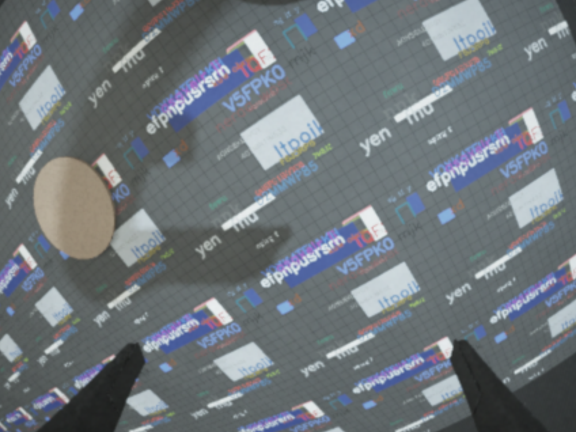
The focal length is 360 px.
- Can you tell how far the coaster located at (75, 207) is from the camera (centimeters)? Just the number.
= 29.4
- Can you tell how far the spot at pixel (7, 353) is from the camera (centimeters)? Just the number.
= 38.9
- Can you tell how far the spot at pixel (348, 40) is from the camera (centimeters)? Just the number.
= 23.7
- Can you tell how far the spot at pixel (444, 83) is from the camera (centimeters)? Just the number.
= 24.1
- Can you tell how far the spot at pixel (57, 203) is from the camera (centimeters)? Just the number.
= 29.4
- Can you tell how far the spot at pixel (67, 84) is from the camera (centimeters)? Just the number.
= 26.1
